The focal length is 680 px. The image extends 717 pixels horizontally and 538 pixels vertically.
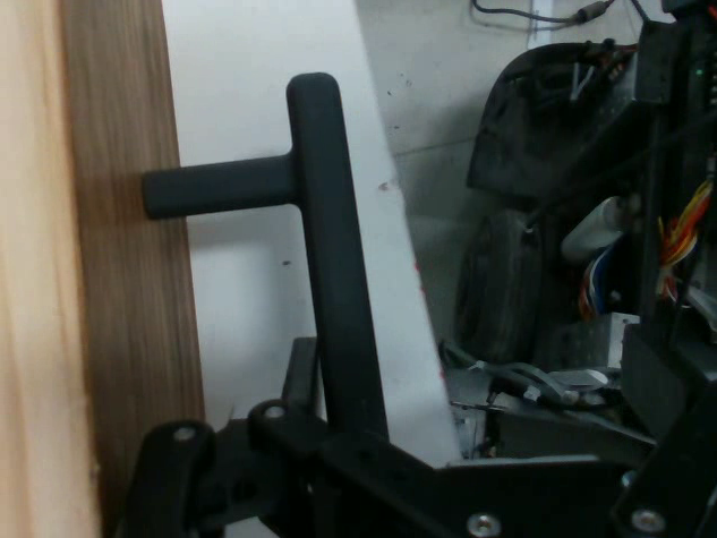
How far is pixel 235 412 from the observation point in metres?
0.24

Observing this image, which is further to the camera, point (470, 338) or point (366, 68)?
point (470, 338)

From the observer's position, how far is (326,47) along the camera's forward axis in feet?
0.86

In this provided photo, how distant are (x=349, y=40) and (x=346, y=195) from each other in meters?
0.10

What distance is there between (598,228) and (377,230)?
38.9 cm

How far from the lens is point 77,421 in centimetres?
10.9

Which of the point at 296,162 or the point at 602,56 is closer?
the point at 296,162

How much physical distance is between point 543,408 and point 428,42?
47.4 cm

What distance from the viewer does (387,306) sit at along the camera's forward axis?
0.25 meters

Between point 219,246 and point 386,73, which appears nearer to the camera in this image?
point 219,246

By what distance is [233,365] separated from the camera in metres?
0.24

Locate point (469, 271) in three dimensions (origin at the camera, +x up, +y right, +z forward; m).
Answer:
(-0.002, 0.113, 0.696)

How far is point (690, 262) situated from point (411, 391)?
316 millimetres

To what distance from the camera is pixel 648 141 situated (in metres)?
0.55

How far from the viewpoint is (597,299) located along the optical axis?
59.7cm

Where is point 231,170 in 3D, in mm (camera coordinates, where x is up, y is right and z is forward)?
(27, -35, 191)

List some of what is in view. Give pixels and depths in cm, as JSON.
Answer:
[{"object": "handle", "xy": [332, 281], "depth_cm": 18.1}]

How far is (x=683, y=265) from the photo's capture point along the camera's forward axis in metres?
0.50
